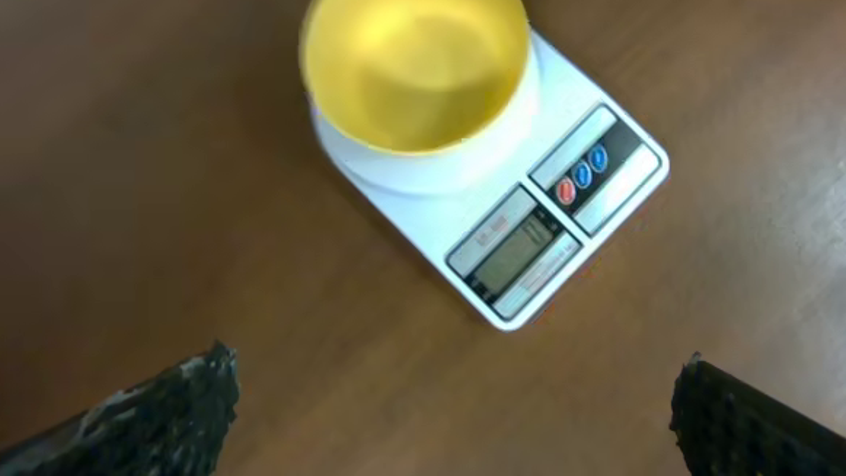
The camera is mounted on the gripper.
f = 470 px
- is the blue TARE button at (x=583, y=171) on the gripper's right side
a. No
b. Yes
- b.
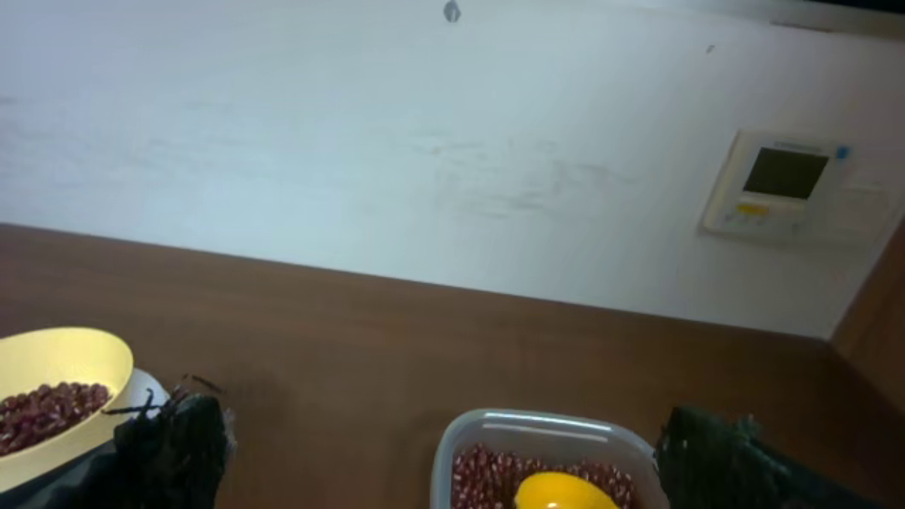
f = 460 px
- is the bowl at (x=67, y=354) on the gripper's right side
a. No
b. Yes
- a.
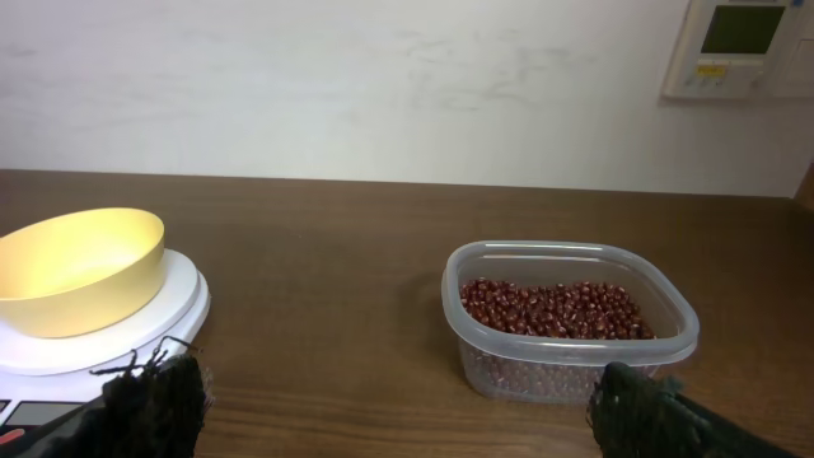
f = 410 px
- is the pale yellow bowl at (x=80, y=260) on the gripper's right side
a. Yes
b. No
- b.
